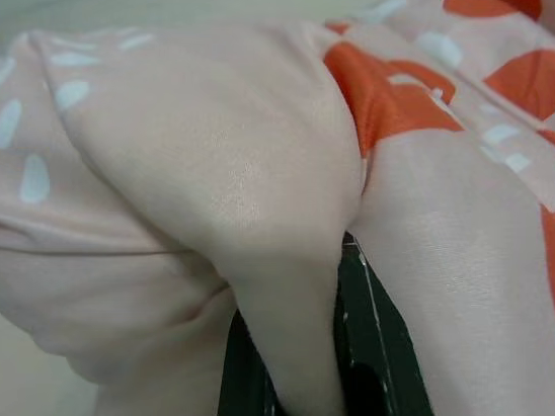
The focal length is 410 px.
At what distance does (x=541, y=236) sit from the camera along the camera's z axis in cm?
10.2

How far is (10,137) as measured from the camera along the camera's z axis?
10.3cm

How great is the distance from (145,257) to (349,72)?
78 mm

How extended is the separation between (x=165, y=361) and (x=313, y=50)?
0.098 meters

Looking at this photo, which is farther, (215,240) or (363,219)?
(363,219)

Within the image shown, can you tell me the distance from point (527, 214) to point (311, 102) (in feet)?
0.204

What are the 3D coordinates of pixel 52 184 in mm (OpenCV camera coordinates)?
(-54, -6, 98)

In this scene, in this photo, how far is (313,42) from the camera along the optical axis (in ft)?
0.417

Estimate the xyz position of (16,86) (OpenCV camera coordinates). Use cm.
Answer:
(-7.1, -3.3, 11.0)

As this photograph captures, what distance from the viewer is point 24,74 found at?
0.112 m

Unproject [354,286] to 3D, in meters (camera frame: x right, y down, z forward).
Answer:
(0.014, 0.014, 0.074)

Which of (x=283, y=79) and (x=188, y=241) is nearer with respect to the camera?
(x=188, y=241)

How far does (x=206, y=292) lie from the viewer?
103mm

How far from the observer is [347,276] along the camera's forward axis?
0.076 metres

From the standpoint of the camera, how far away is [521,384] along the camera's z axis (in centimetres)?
7.9

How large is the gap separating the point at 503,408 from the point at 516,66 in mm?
156

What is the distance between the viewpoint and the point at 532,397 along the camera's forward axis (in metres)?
0.079

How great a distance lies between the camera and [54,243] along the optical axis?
9.8 cm

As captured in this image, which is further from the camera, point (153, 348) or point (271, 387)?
point (153, 348)

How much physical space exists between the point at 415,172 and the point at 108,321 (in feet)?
0.287

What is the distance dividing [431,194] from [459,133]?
1.23 inches
